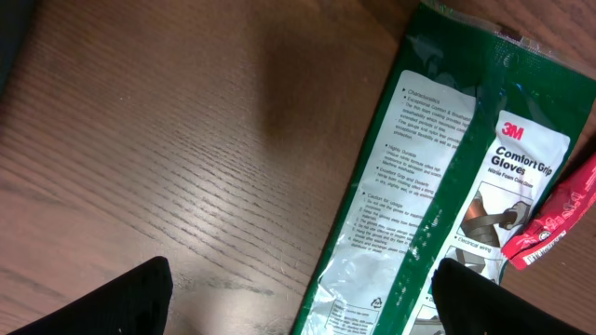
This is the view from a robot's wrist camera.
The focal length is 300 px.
Operator: How far forward must the end effector still travel before its fingertips draw level with the red crinkled plastic snack packet at pixel [570, 201]? (Unit: centimeters)
Robot: Approximately 10.1 cm
Operator: Where does the red crinkled plastic snack packet at pixel [570, 201] sit laterally compared with the fingertips? (Unit: centimeters)
Robot: Right 18.2 cm
